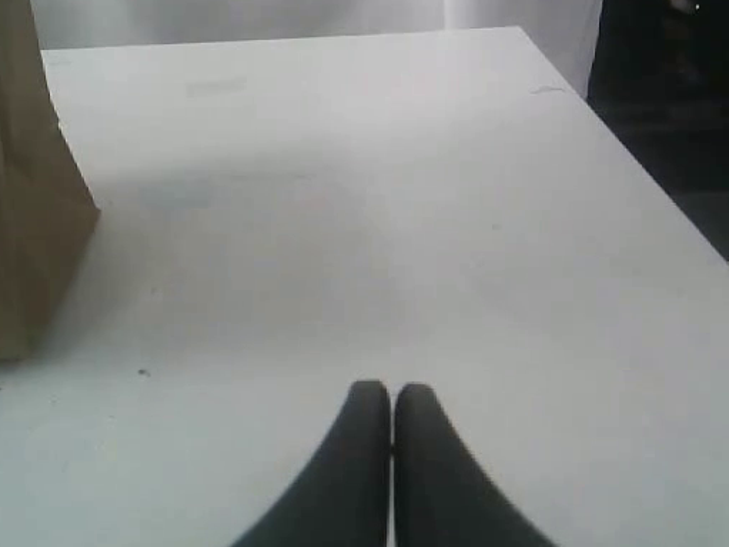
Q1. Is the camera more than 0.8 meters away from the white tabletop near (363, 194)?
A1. No

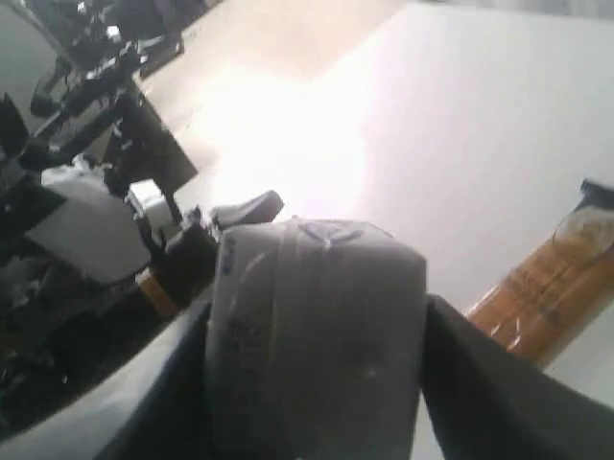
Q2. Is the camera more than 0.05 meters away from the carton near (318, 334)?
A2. Yes

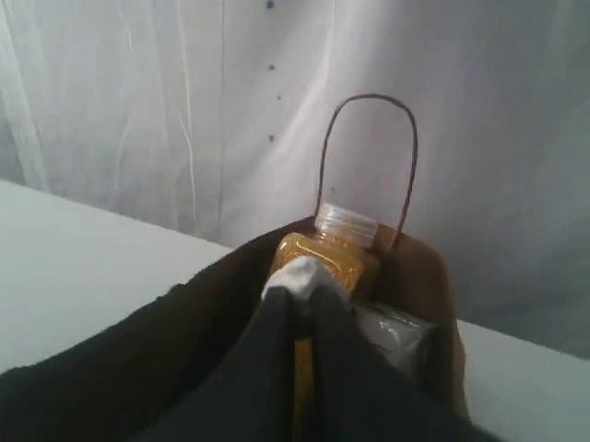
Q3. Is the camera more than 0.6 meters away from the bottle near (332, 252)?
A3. No

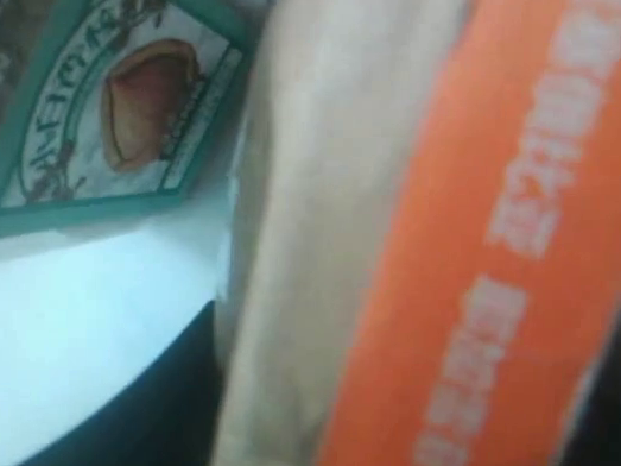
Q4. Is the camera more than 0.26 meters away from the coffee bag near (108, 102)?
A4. No

